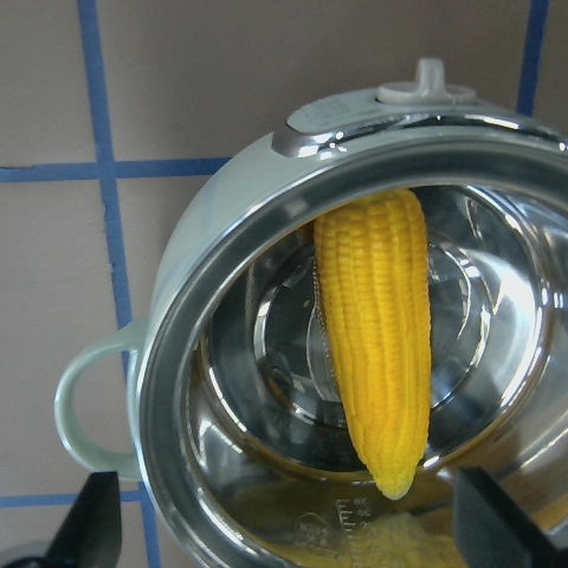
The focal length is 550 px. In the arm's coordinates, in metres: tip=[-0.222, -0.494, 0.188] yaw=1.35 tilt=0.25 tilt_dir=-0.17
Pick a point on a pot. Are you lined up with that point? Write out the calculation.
Pot: pixel (251, 470)
Going straight down, the gripper lands at: (258, 297)
Gap right in the picture ≈ -0.006 m
Gap up in the picture ≈ -0.084 m
Picture right, in the arm's axes = (cos(yaw), sin(yaw)) = (cos(1.35), sin(1.35)) = (0.219, 0.976)
Picture up, in the arm's axes = (-sin(yaw), cos(yaw)) = (-0.976, 0.219)
Move = gap right * picture right + gap up * picture up = -0.006 * (0.219, 0.976) + (-0.084) * (-0.976, 0.219) = (0.081, -0.024) m
Target = tip + move = (-0.222, -0.494) + (0.081, -0.024) = (-0.141, -0.518) m
Length of the move = sqrt(0.081^2 + (-0.024)^2) = 0.084 m
Lined up (within 0.02 m)? 0.084 >= 0.02, so no
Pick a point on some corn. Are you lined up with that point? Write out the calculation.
Corn: pixel (372, 253)
Going straight down, the gripper lands at: (258, 297)
Gap right in the picture ≈ 0.048 m
Gap up in the picture ≈ 0.039 m
Picture right, in the arm's axes = (cos(yaw), sin(yaw)) = (cos(1.35), sin(1.35)) = (0.219, 0.976)
Picture up, in the arm's axes = (-sin(yaw), cos(yaw)) = (-0.976, 0.219)
Move = gap right * picture right + gap up * picture up = 0.048 * (0.219, 0.976) + 0.039 * (-0.976, 0.219) = (-0.028, 0.055) m
Target = tip + move = (-0.222, -0.494) + (-0.028, 0.055) = (-0.250, -0.439) m
Length of the move = sqrt((-0.028)^2 + 0.055^2) = 0.062 m
Lined up (within 0.02 m)? 0.062 >= 0.02, so no
